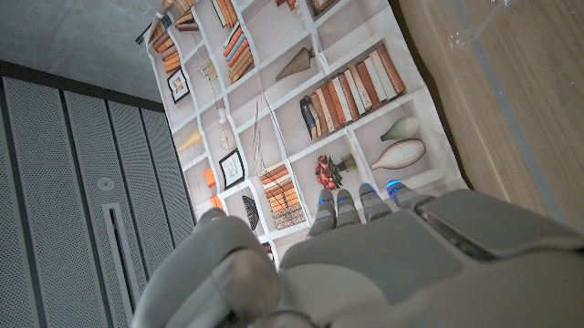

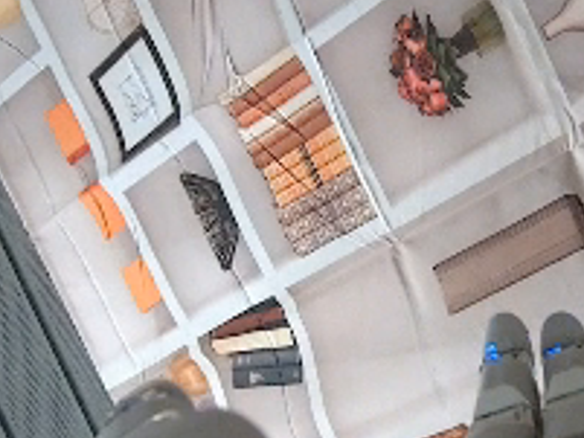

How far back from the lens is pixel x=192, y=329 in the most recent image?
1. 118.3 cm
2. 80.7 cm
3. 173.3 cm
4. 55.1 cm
2
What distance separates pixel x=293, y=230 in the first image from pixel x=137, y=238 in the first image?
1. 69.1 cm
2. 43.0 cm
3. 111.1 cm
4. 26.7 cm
3
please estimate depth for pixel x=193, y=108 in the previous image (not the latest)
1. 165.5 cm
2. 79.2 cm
2
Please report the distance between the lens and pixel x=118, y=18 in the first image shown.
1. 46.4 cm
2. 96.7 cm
2
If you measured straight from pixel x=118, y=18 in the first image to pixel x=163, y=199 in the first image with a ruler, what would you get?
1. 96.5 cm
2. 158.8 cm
1
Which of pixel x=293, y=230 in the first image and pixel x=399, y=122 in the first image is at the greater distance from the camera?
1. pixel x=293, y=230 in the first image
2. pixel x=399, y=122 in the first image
1
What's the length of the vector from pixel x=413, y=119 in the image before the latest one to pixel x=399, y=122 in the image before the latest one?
2.7 cm
